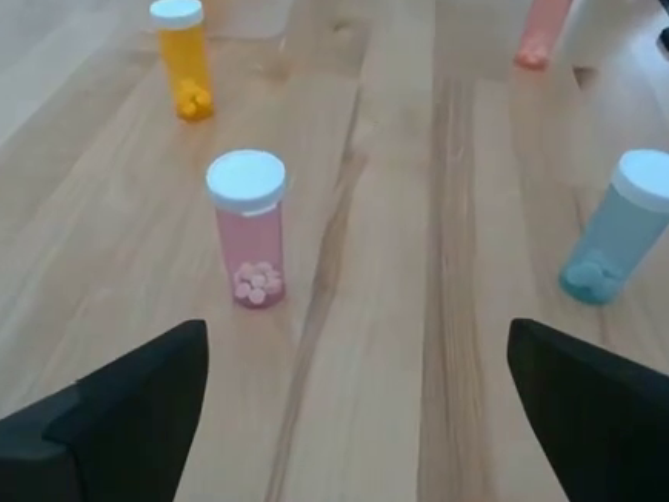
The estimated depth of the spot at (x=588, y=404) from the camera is 82 millimetres.
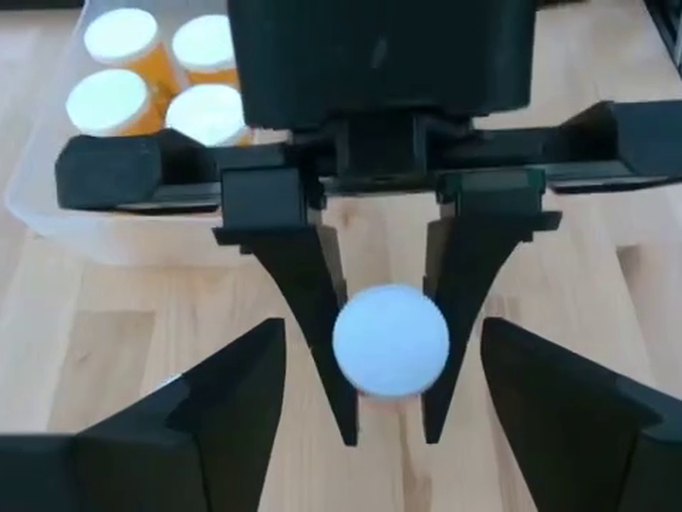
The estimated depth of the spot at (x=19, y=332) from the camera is 263 millimetres.
